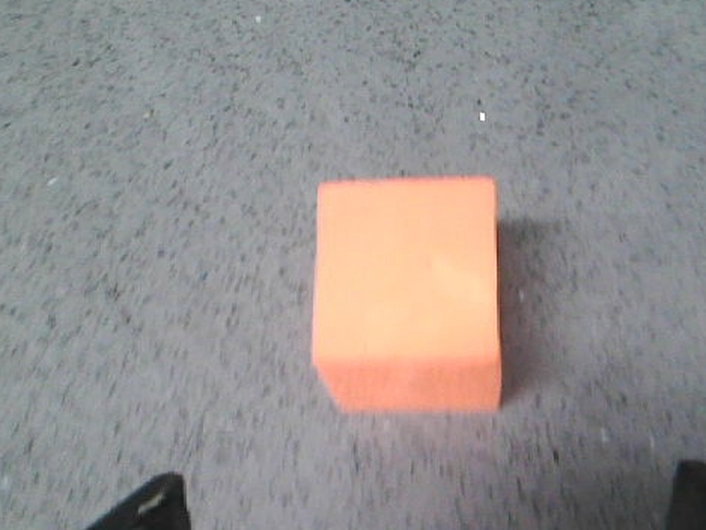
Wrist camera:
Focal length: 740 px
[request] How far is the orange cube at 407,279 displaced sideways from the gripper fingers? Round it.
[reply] I'd say 1 cm left.
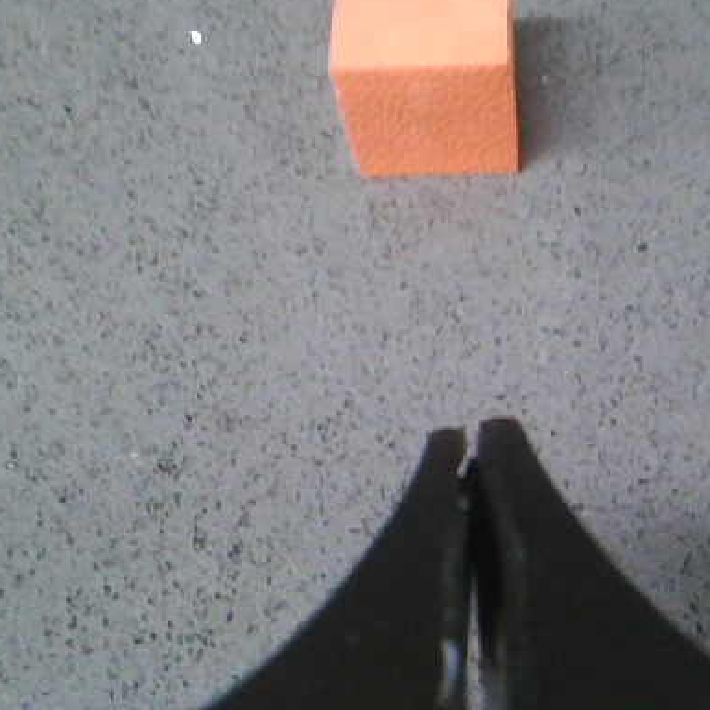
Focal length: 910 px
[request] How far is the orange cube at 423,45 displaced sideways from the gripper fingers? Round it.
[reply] I'd say 2 cm left.
